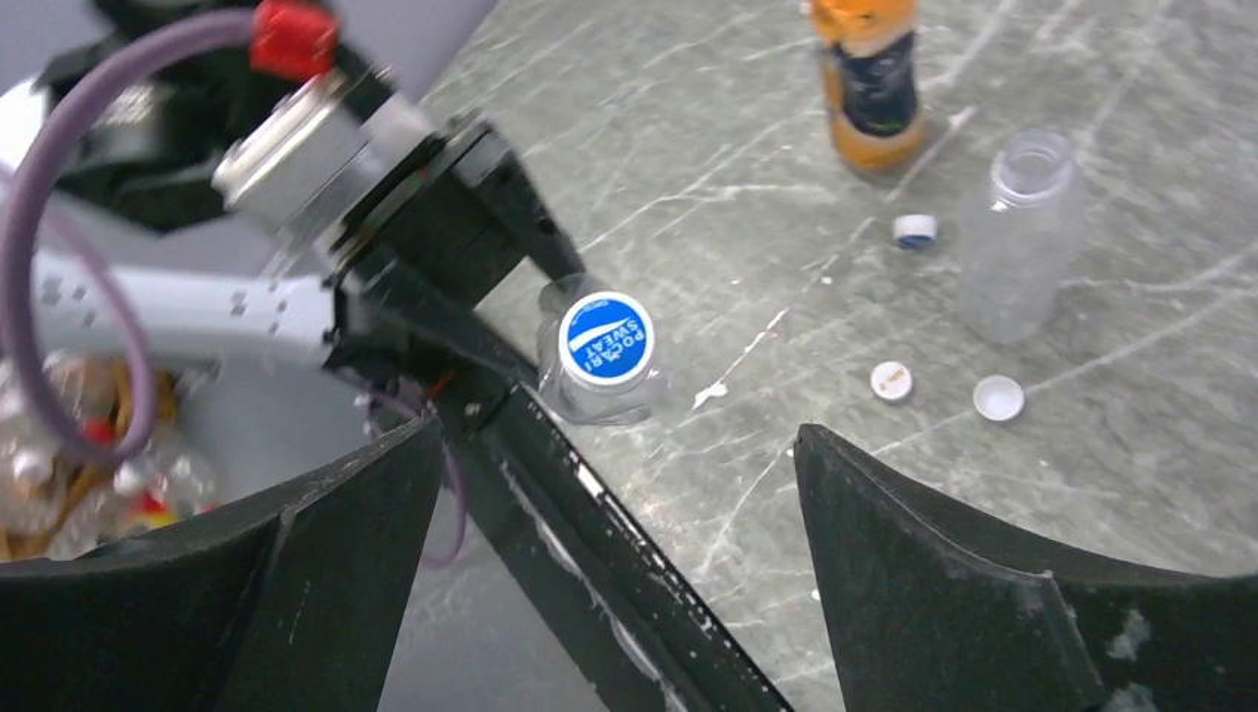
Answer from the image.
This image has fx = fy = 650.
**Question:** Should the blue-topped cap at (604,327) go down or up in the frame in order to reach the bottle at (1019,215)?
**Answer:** up

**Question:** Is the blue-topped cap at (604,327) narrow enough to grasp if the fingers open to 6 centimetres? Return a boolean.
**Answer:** true

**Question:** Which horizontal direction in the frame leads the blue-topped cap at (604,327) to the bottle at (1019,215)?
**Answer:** right

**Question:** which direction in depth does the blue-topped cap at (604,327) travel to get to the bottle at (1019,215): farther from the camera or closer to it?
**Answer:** farther

